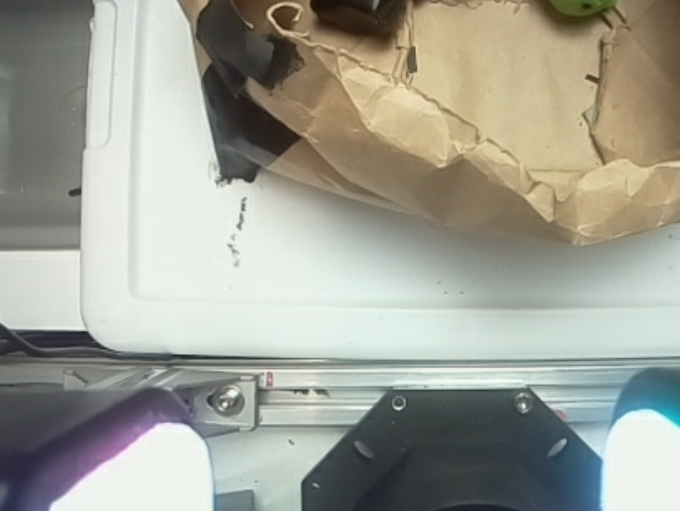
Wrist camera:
Prompt: For the spot at 301,461 and the paper nest at 431,135, which is farther from the camera?
Response: The spot at 301,461.

Prompt: Please compute the straight-line distance between the spot at 629,117 and the paper nest at 431,135.
Response: 6.5 inches.

Prompt: Tell me how far it is between the metal rail at 331,411 and the white board at 464,270.
Response: 3.9 inches.

Prompt: Relative to the spot at 468,153, how far back does the metal rail at 331,411 sit?
Response: 4.9 inches.

